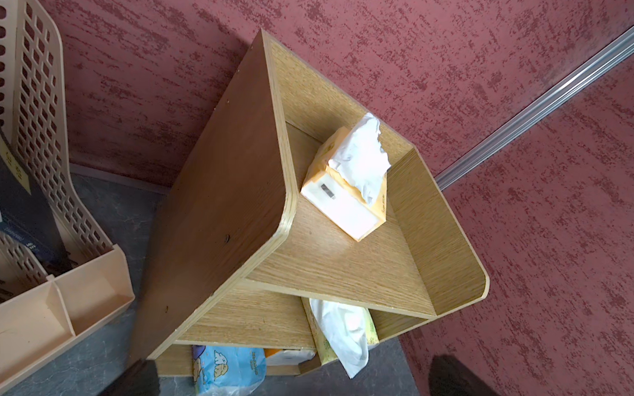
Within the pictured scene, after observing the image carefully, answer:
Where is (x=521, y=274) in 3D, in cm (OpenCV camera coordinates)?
(50.7, 18.1, 75.3)

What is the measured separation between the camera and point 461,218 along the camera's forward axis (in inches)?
34.71

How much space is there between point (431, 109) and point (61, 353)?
2.591 ft

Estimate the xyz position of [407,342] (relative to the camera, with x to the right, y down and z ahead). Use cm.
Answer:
(27.9, 42.2, 90.3)

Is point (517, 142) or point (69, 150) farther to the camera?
point (517, 142)

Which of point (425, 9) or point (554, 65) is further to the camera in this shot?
point (554, 65)

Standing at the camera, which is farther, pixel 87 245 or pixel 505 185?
pixel 505 185

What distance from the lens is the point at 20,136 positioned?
40.5cm

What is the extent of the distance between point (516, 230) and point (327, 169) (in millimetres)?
692

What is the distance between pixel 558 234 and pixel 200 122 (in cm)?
84.3

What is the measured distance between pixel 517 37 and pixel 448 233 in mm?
440

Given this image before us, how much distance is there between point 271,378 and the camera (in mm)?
527

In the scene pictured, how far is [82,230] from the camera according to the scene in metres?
0.411

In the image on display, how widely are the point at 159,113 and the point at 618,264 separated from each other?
96.1 cm

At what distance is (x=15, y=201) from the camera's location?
29.9 centimetres

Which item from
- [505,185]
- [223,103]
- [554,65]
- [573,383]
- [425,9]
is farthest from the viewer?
[505,185]

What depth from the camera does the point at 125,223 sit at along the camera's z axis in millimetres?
503

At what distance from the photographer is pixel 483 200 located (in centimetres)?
85.2

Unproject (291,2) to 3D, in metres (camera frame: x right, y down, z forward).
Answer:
(-0.039, -0.267, 0.428)

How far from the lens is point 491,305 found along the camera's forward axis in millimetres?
780

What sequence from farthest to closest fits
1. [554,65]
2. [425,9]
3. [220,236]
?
[554,65] → [425,9] → [220,236]

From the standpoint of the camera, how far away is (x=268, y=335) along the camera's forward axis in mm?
379

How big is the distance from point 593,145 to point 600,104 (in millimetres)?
94
